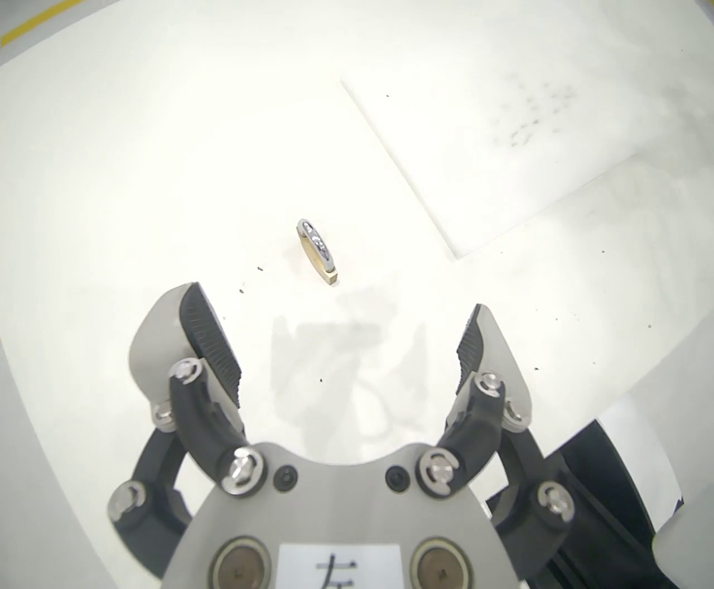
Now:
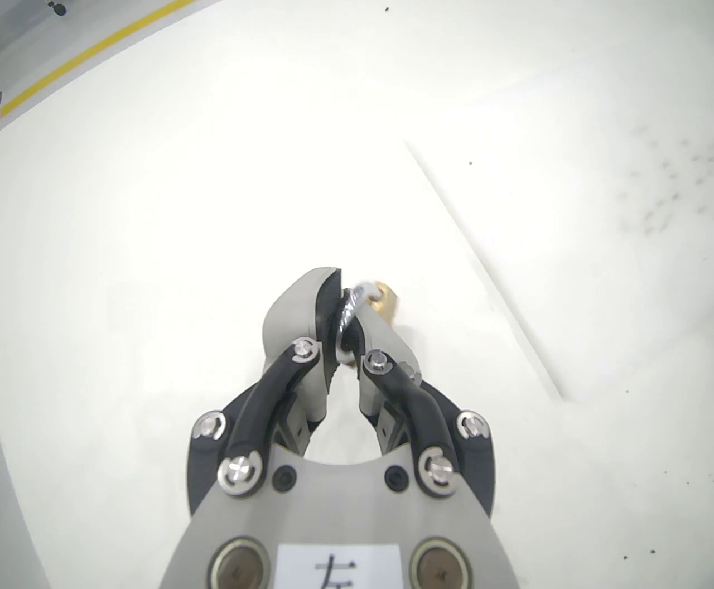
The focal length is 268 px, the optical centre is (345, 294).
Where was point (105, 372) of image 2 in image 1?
[100, 264]
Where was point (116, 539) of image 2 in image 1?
[115, 404]
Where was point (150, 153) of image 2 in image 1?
[131, 88]
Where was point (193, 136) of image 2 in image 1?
[169, 74]
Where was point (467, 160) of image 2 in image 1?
[387, 94]
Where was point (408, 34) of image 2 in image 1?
[341, 2]
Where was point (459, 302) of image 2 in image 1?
[382, 194]
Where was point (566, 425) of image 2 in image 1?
[460, 275]
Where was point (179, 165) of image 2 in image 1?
[158, 97]
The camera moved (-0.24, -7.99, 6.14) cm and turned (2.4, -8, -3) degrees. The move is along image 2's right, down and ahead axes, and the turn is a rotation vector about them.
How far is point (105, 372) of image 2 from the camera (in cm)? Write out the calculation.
In image 1: (100, 264)
Lens distortion: too large to triangulate
Depth by eye ≈ 17.8 cm
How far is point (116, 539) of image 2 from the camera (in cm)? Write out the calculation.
In image 1: (115, 404)
Lens distortion: too large to triangulate
Depth by eye ≈ 16.3 cm
